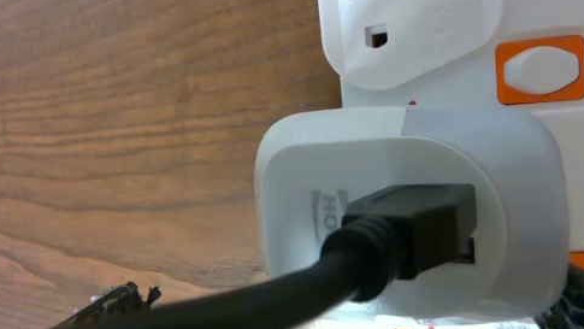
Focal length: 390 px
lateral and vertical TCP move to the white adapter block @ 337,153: right 3 mm, up 39 mm
